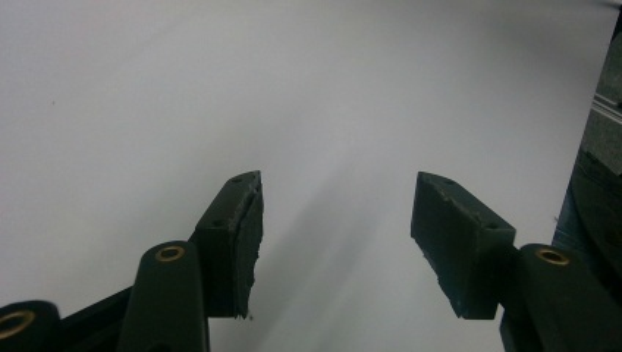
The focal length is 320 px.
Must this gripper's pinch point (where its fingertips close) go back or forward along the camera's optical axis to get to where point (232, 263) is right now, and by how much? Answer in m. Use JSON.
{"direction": "back", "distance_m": 0.041}

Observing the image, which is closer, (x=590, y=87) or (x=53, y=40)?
(x=53, y=40)

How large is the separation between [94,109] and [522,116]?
0.979 feet

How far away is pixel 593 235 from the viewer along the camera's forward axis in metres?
0.306

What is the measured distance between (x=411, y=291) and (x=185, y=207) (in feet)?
0.441

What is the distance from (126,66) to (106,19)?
0.050 m

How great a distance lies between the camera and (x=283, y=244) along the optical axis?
0.178 metres

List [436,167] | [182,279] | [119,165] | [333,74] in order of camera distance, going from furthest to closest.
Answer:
1. [333,74]
2. [436,167]
3. [119,165]
4. [182,279]

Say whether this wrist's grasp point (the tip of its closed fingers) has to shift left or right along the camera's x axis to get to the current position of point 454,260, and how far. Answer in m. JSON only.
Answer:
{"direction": "right", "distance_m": 0.026}

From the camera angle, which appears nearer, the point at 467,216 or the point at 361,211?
the point at 467,216

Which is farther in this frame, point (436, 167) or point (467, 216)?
point (436, 167)

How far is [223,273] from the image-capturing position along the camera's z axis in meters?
0.072

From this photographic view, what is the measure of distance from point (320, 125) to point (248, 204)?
13.5 centimetres

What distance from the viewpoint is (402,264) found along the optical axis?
0.590 ft

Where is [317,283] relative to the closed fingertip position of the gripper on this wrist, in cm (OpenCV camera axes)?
(-0.6, 5.0, 5.7)

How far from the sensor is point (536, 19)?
28.5 centimetres

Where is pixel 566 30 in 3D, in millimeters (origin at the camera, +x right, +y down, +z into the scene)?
(230, -131, 284)

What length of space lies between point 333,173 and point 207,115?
91 mm

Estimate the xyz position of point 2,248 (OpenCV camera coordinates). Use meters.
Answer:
(-0.158, 0.037, 0.162)

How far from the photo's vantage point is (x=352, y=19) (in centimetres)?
26.0

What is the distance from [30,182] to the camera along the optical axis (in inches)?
7.01

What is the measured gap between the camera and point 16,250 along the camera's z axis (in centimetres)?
16.3

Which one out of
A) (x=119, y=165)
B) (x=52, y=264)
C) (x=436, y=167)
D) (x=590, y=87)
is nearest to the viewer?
(x=52, y=264)

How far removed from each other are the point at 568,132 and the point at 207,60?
0.270 metres

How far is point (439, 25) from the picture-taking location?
0.268 m

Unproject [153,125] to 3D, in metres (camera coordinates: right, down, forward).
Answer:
(-0.100, -0.032, 0.201)

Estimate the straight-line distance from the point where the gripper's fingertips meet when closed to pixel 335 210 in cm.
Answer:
7.7
